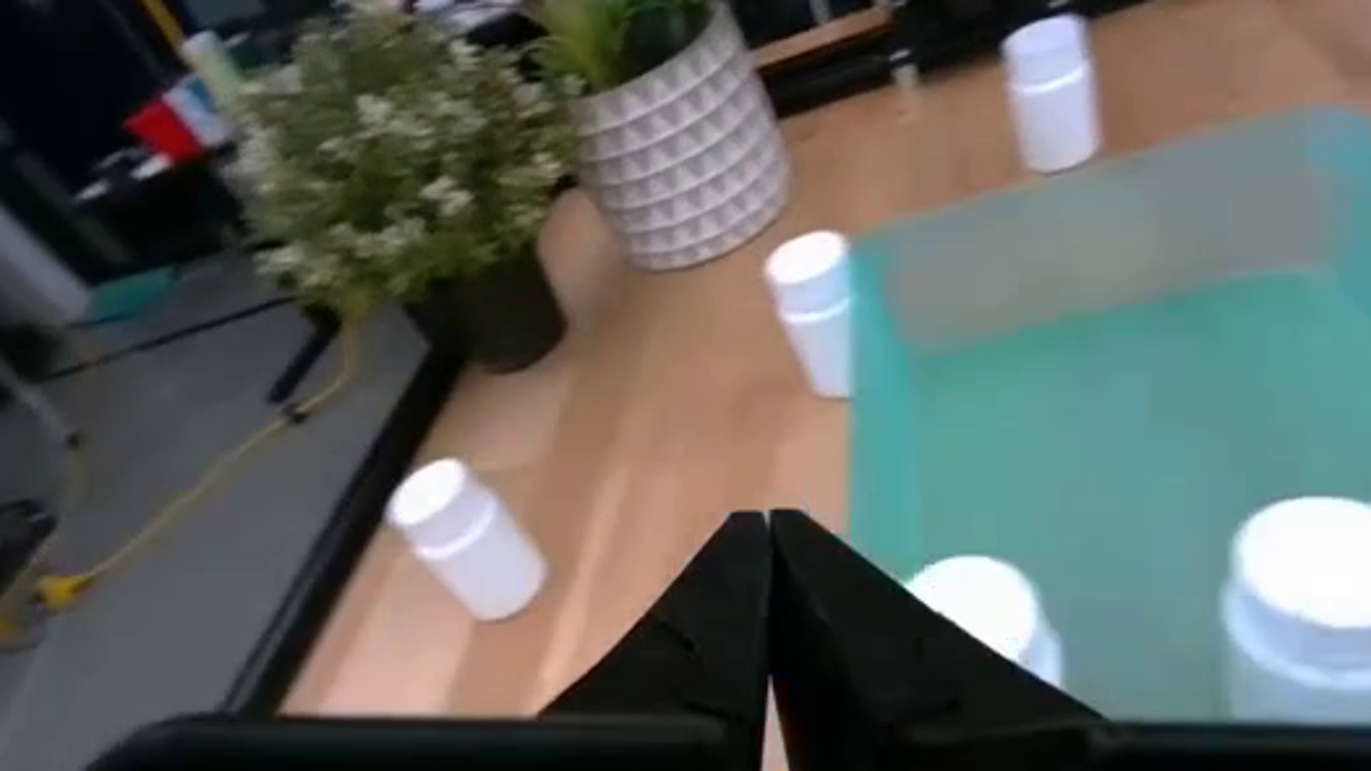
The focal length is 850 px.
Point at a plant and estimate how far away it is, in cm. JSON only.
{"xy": [403, 158], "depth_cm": 42.3}
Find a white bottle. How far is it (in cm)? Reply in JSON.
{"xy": [471, 544], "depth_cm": 36.5}
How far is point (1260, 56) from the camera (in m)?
0.475
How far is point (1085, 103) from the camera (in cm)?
44.9
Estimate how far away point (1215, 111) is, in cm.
45.6
